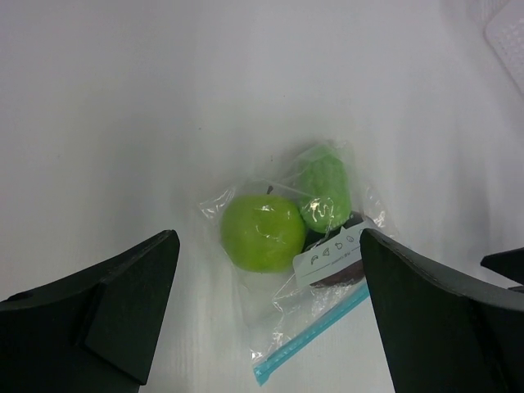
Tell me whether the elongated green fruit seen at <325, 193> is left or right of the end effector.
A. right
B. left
A.

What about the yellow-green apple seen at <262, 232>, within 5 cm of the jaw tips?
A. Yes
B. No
B.

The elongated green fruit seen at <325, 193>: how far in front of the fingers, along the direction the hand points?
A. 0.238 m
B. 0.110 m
B.

